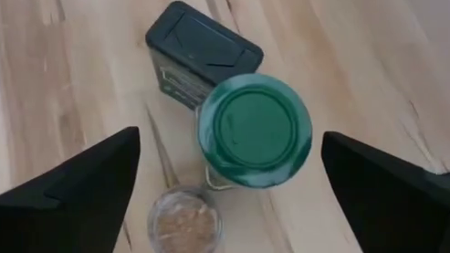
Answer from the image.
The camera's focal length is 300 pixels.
Is the green lid near [255, 121]'s width under 0.02 metres? True or false?
Answer: false
Along the viewing direction, how far away is the green lid near [255, 121]?
Answer: 0.114 metres
